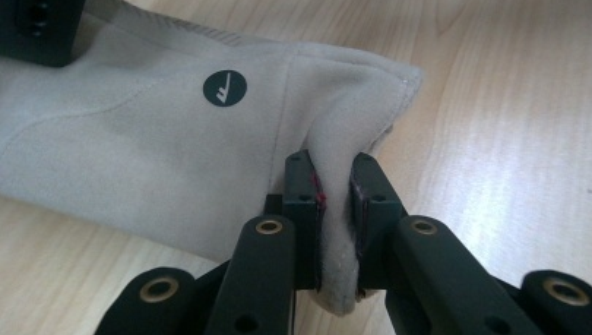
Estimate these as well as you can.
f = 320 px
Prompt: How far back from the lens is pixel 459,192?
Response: 14.2 centimetres, roughly.

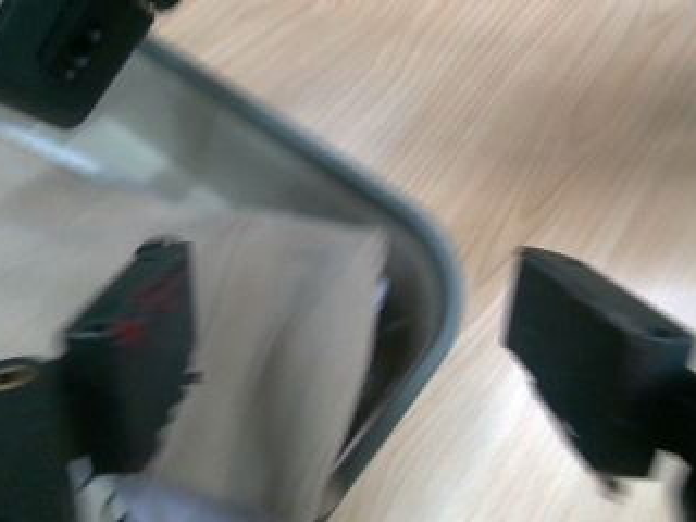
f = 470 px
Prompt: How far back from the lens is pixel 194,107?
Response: 19.6 centimetres, roughly.

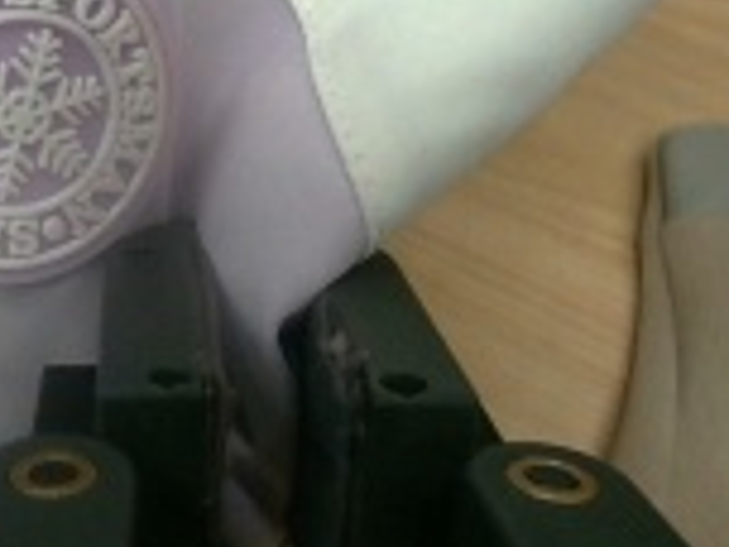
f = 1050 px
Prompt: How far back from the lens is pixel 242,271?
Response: 10.1 centimetres, roughly.

